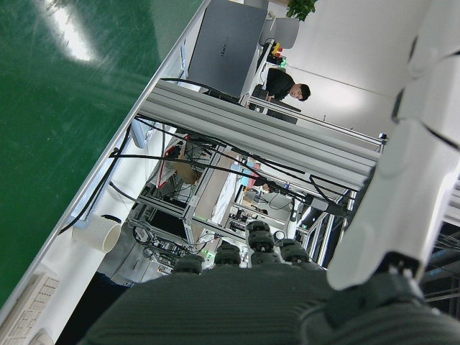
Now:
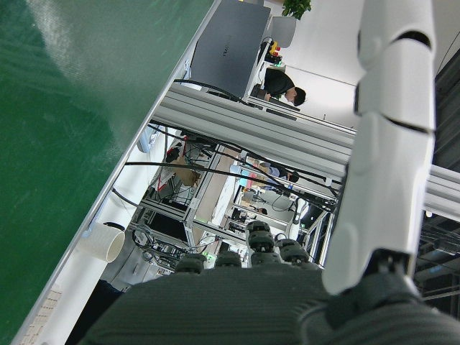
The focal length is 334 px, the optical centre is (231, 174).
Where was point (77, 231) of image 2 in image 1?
[65, 210]
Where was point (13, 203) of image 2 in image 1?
[6, 179]
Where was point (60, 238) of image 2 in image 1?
[49, 215]
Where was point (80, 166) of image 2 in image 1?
[68, 152]
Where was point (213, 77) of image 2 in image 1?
[211, 77]
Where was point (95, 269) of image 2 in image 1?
[93, 259]
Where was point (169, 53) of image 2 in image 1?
[153, 54]
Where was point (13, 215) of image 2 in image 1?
[6, 190]
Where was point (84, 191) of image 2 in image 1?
[71, 174]
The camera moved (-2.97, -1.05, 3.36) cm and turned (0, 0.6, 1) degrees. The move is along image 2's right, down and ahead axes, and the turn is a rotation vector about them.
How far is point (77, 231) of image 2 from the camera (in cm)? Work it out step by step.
Same point in image 1: (65, 210)
Lens distortion: small
With the camera's turn undone = (65, 210) rotated by (0, -0.6, -1) degrees = (61, 213)
Parallax in y = 213 - 231 = -18 px
Pixels from centre = 213 - 174 = 39 px
Depth = (focal length * move down - pixels from centre * move ahead) / parallax = (334 * (-1.05) - 39 * 3.36) / (-18) = (-350.7 - 131.04) / (-18) = -481.74 / (-18) = 26.8 cm
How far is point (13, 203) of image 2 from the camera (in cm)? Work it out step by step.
Same point in image 1: (6, 179)
Lens distortion: small
With the camera's turn undone = (6, 179) rotated by (0, -0.6, -1) degrees = (1, 183)
Parallax in y = 183 - 203 = -20 px
Pixels from centre = 183 - 174 = 9 px
Depth = (focal length * move down - pixels from centre * move ahead) / parallax = (334 * (-1.05) - 9 * 3.36) / (-20) = (-350.7 - 30.24) / (-20) = -380.94 / (-20) = 19.0 cm
